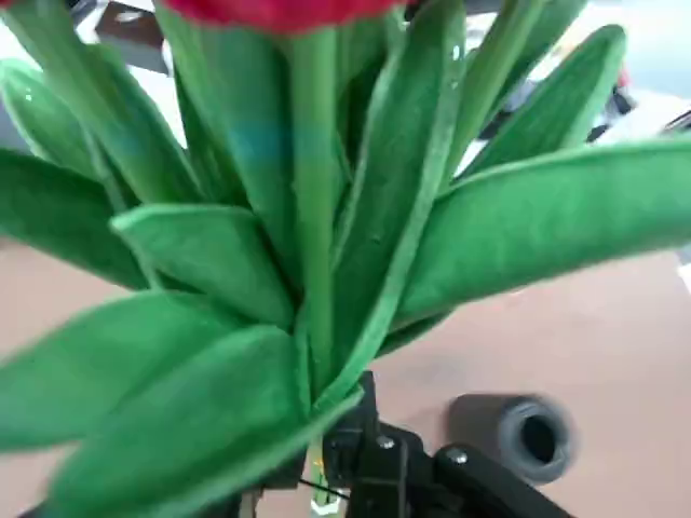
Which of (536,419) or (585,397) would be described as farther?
(585,397)

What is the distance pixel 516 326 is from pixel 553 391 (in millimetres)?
115

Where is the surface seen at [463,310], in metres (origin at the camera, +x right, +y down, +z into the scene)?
(0.190, 0.077, 0.691)

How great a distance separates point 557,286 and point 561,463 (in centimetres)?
34.7

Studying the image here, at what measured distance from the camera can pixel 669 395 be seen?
2.240 feet

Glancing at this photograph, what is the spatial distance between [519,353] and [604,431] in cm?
17.4

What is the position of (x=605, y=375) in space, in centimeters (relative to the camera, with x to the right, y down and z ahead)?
(42.2, 18.4, 68.2)

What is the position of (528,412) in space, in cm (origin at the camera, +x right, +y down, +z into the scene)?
(20.1, 16.7, 46.5)

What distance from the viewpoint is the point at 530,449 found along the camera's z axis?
1.556ft

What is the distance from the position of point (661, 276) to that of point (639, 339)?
133 mm

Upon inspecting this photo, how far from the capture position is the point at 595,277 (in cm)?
73.5

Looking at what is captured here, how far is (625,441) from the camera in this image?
0.653m

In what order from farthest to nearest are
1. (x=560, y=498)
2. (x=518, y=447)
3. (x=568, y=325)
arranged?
(x=568, y=325)
(x=560, y=498)
(x=518, y=447)

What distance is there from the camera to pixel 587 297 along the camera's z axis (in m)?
0.722

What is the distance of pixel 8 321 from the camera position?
23.91 inches

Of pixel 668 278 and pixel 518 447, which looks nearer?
pixel 518 447

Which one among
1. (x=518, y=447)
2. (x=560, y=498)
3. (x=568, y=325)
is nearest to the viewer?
(x=518, y=447)

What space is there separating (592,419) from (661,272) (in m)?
0.309

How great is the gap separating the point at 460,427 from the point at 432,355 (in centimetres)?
13.5

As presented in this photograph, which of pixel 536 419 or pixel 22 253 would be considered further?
pixel 22 253

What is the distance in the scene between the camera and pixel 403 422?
0.628 m

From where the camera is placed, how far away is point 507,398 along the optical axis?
47.5cm

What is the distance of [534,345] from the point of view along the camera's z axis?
685mm
